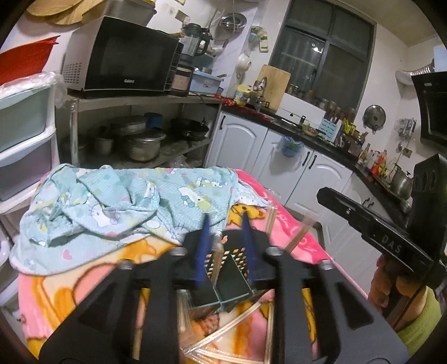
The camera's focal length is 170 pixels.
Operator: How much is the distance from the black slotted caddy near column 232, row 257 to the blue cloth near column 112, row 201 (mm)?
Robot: 284
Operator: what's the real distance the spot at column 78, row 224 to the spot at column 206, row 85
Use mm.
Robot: 1157
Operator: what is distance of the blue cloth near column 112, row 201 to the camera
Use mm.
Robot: 327
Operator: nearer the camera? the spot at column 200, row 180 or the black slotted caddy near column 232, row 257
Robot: black slotted caddy near column 232, row 257
